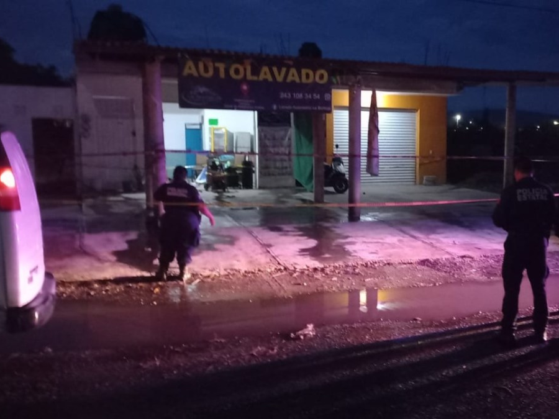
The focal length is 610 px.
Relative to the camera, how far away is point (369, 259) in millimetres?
9030

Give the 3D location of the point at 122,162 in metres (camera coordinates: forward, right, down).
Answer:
(16.70, -4.23, -1.26)

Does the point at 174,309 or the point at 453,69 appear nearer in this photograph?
the point at 174,309

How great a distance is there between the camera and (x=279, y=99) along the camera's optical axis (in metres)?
11.1

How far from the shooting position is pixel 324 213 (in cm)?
1307

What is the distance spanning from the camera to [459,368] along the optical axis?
4.94 m

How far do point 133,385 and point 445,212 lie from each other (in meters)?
10.1

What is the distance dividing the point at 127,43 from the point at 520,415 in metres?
8.38

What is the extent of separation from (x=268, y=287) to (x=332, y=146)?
12155 mm

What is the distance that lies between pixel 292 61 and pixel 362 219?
11.3 feet

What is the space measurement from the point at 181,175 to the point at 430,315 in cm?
346

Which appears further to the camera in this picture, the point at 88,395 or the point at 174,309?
the point at 174,309

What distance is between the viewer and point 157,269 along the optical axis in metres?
8.25

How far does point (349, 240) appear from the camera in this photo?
10.3 metres

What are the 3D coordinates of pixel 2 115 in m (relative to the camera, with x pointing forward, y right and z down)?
(16.17, -7.16, -2.44)

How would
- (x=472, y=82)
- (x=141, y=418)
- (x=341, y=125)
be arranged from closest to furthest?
(x=141, y=418) < (x=472, y=82) < (x=341, y=125)

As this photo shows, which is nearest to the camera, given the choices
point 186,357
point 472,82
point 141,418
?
point 141,418

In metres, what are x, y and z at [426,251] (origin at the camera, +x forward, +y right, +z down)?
(9.65, 2.36, 0.67)

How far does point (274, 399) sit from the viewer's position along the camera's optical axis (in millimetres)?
4393

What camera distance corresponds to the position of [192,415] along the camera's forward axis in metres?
4.17

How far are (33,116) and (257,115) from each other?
6.01m

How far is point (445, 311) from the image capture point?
6.73 metres

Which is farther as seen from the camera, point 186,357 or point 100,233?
point 100,233
